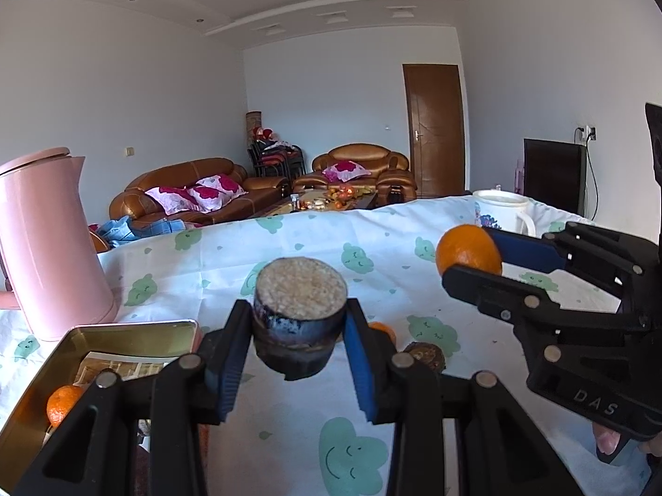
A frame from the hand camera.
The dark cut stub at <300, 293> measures 3.3 centimeters across.
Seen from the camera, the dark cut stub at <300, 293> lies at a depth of 10.5 centimeters.
